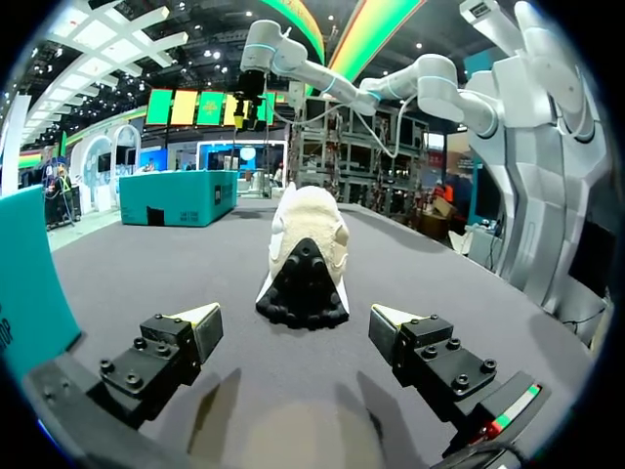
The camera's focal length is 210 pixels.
What's the distance to the spot at <335, 118> from the camera position?
=> 7.3 ft
how far the spot at <237, 290> from the spot at <226, 123>
=> 19.7 ft
distance from the spot at <458, 171> to the spot at <216, 160>?
=> 20.8 ft
Tell me the distance from the viewpoint to the spot at <286, 342>.
=> 0.5 ft
What is the distance between the camera and the spot at <458, 171>?
=> 11.6 ft
